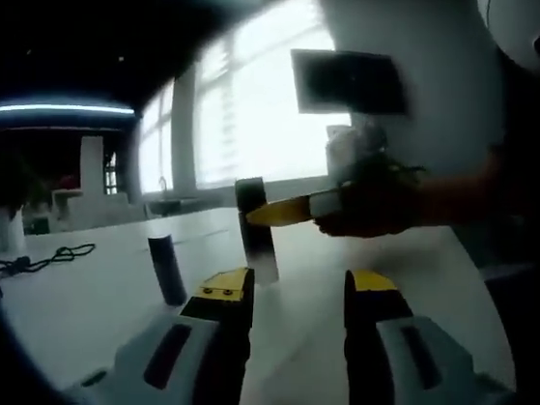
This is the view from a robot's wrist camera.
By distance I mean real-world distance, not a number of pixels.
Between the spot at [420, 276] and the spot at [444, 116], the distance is 115.6cm.
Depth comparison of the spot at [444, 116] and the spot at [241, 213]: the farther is the spot at [444, 116].
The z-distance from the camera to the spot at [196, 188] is 230.9cm.
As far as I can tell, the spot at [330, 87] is 86.0cm from the camera.
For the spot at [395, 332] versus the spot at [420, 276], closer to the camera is the spot at [395, 332].
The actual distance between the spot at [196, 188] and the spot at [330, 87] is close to 190.3cm.
